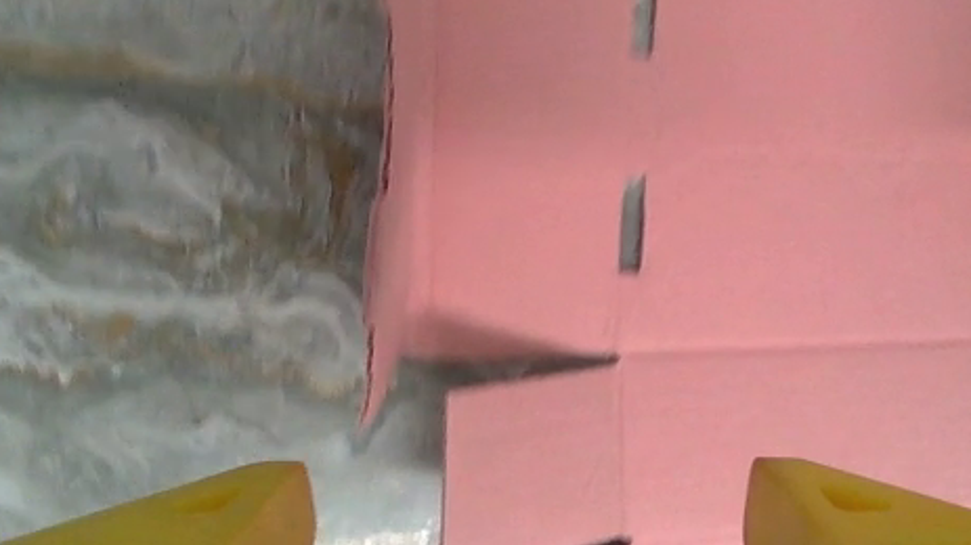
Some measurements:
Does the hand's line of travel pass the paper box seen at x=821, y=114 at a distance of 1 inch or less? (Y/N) N.
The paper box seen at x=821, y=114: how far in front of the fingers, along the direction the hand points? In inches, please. 4.1
